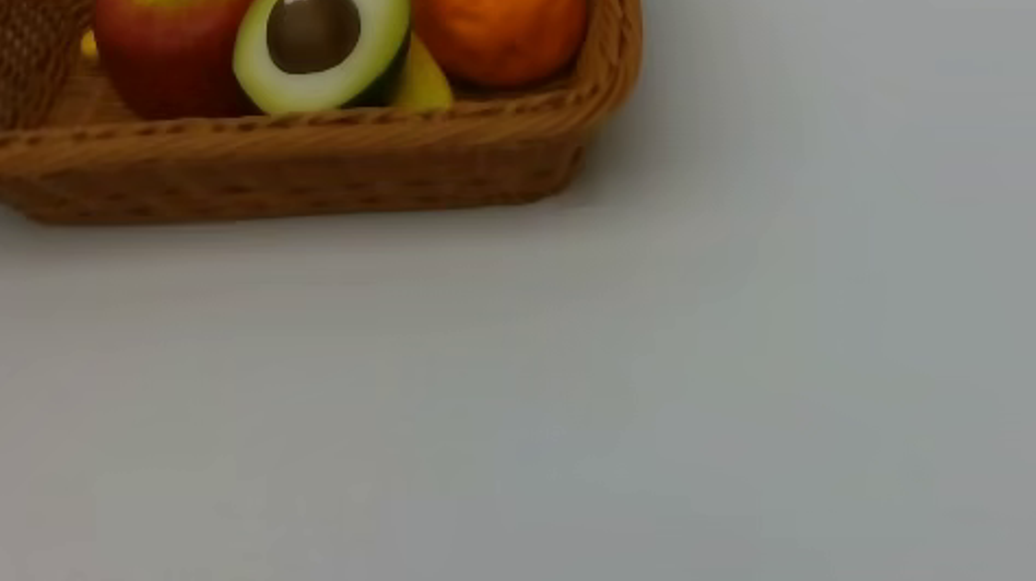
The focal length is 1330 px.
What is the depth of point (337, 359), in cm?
50.5
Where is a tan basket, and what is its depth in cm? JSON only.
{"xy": [46, 136], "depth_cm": 49.8}
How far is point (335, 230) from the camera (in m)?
0.551
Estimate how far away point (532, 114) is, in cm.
49.8
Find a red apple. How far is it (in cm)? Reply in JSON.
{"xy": [171, 3], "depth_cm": 53.0}
